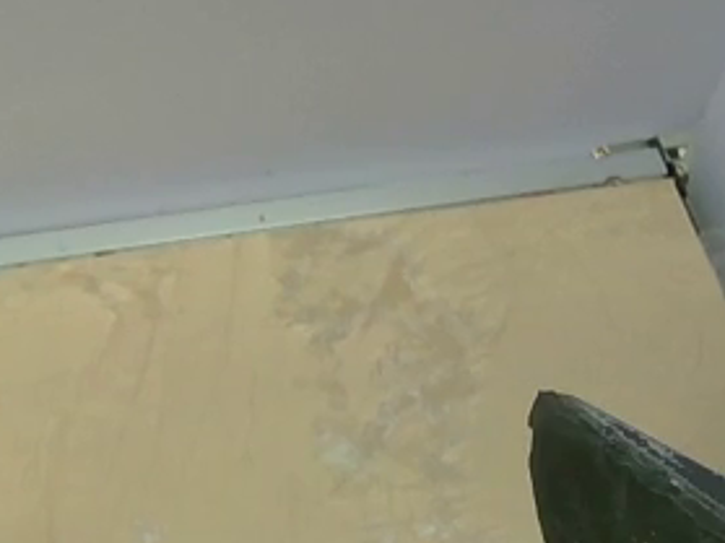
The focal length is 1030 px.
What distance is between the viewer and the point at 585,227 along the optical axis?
0.629 m

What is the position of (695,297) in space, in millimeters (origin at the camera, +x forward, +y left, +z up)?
(603, -186, -15)

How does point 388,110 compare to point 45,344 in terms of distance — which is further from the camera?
point 388,110

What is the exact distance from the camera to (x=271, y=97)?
587 millimetres

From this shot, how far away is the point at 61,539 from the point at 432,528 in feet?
0.624

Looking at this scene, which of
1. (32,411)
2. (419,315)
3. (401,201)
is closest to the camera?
(32,411)

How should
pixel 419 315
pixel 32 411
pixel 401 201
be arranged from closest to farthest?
pixel 32 411 → pixel 419 315 → pixel 401 201

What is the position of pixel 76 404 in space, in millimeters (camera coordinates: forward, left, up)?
(553, 159, -74)

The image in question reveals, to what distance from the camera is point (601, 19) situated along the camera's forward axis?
588 millimetres

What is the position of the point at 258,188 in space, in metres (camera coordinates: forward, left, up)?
(0.636, 0.066, 0.052)

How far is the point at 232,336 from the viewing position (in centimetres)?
58.1

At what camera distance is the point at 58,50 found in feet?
1.731

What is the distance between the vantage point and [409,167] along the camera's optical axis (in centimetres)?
64.9

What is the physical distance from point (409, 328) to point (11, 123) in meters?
0.253

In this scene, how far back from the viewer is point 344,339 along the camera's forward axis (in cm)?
58.1

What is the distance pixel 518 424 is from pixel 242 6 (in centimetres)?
26.3

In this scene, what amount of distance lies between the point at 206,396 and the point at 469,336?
0.151m

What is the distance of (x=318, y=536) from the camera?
1.694 feet

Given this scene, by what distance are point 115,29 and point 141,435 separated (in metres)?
0.216

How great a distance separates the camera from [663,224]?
0.631m

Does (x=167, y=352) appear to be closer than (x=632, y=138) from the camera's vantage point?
Yes

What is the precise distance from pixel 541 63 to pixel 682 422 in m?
0.216

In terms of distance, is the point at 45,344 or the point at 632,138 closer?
the point at 45,344
